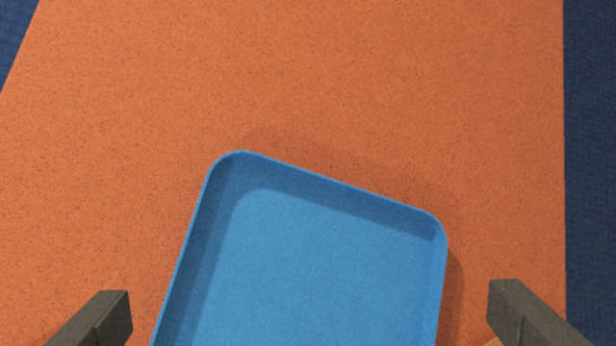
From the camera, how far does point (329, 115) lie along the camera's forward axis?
363mm

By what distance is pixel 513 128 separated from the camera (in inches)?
16.87

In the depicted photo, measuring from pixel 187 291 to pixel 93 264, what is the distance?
0.064 meters

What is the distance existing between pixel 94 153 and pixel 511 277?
369 mm

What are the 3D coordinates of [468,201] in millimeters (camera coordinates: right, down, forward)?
(150, 27, 390)

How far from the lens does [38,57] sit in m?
0.299

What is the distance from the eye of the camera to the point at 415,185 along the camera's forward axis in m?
0.375

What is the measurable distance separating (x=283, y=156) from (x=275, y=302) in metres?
0.115

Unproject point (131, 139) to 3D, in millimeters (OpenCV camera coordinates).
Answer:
(-130, -24, 306)

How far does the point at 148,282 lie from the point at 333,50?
0.248m

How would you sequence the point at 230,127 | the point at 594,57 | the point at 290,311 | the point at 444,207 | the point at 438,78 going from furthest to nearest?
the point at 594,57 → the point at 438,78 → the point at 444,207 → the point at 230,127 → the point at 290,311

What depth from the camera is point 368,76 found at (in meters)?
0.386

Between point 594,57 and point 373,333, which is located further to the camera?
point 594,57

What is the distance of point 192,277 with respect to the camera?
0.970 ft

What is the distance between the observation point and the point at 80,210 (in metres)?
0.285

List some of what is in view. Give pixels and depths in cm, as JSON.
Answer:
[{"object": "tray", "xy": [301, 263], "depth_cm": 32.3}]

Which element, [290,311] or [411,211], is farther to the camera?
[411,211]

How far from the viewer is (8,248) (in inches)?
10.53
